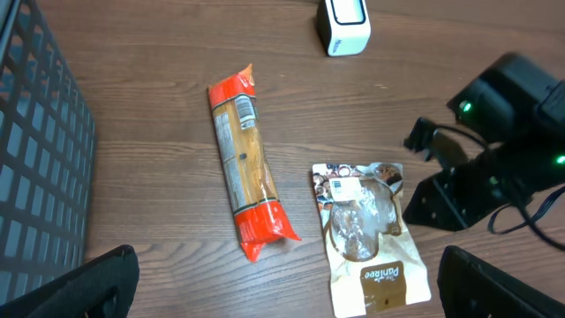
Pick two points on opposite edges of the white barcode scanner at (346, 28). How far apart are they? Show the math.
Real span ≈ 10.7 cm
Endpoints: (318, 28), (370, 28)
Apparent span = 370 - 318 = 52 px
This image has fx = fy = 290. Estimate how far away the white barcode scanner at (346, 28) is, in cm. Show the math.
Depth = focal length * real span / apparent span = 290 * 10.7 / 52 = 59.7 cm
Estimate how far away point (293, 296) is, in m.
0.41
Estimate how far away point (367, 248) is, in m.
0.45
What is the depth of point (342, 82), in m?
0.59
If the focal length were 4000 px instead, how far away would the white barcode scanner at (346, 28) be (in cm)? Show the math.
Depth = focal length * real span / apparent span = 4000 * 10.7 / 52 = 823.1 cm
